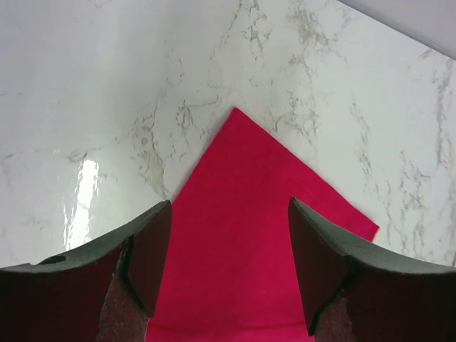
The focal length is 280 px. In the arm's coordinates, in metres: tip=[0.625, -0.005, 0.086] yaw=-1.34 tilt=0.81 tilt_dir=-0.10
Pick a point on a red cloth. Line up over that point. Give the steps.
Red cloth: at (230, 288)
Where the gripper would land: (203, 187)
Gap right in the picture ≈ 0.023 m
Gap up in the picture ≈ -0.087 m
Picture right, in the arm's axes = (cos(yaw), sin(yaw)) = (cos(-1.34), sin(-1.34)) = (0.229, -0.973)
Picture up, in the arm's axes = (-sin(yaw), cos(yaw)) = (0.973, 0.229)
Move = gap right * picture right + gap up * picture up = 0.023 * (0.229, -0.973) + (-0.087) * (0.973, 0.229) = (-0.079, -0.042) m
New position = tip + move = (0.625, -0.005) + (-0.079, -0.042) = (0.546, -0.047) m
Length of the move = sqrt((-0.079)^2 + (-0.042)^2) = 0.089 m
Lined up before moving (within 0.02 m)? 0.089 >= 0.02, so no
